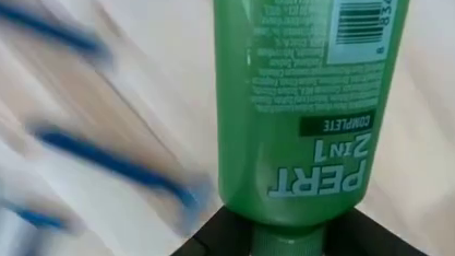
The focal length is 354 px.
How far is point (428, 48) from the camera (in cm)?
21.8
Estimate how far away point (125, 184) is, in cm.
24.1
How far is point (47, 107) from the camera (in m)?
0.231
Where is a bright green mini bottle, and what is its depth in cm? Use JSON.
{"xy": [296, 81], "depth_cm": 6.9}
